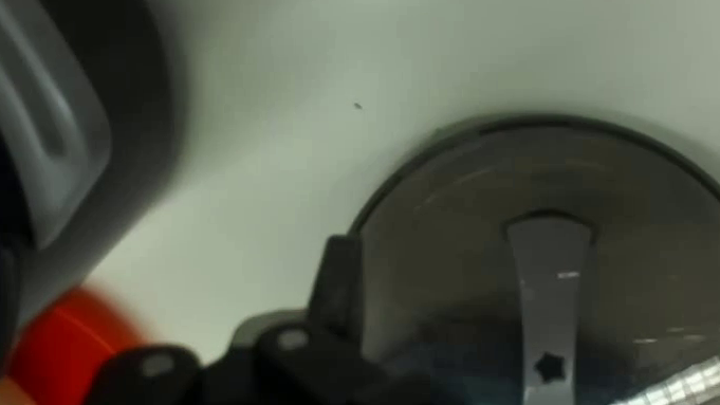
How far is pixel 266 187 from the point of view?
0.214 m

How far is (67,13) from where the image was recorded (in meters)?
0.143

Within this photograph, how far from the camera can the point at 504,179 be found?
19.2 cm

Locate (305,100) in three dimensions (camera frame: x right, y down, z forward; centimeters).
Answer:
(-1.4, -2.6, 20.1)

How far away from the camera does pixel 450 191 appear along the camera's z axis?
19.7cm

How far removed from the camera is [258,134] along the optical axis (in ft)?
0.682

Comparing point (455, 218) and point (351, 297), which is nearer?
point (351, 297)

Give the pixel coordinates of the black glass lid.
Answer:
(456, 207)

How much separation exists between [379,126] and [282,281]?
0.057 meters

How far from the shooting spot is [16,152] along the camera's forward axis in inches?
5.25

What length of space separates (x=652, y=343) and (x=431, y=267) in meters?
0.059

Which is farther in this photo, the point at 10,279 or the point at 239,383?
the point at 10,279

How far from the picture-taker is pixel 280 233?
0.219 m

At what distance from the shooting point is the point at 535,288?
19.2cm

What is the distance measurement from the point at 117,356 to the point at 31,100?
1.79 inches

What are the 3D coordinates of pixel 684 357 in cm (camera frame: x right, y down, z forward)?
(8.2, 3.9, 19.3)

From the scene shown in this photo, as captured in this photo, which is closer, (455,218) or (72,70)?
(72,70)

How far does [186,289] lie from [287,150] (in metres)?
0.057
